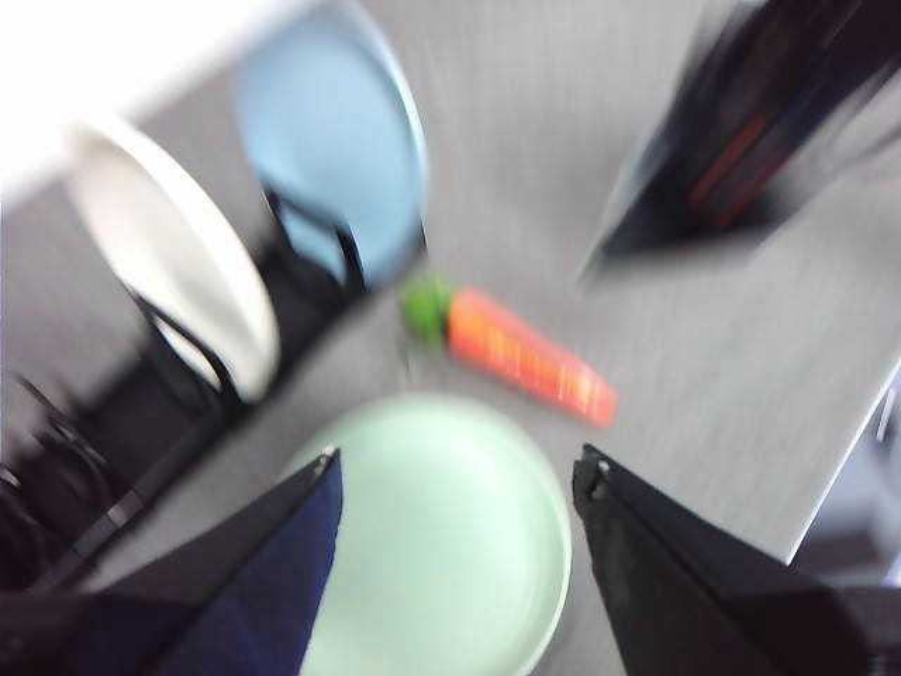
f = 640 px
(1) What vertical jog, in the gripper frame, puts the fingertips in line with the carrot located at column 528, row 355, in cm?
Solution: Down: 11.0 cm
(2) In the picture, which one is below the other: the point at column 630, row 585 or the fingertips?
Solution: The point at column 630, row 585
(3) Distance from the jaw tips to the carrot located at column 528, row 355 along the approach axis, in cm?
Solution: 33.6 cm
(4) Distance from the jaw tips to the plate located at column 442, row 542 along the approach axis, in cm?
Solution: 24.2 cm
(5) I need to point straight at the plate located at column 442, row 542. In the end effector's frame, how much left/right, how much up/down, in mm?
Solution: Left: 12 mm; down: 209 mm
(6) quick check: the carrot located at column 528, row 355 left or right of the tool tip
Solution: Right
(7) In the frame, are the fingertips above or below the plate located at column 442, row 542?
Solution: Above
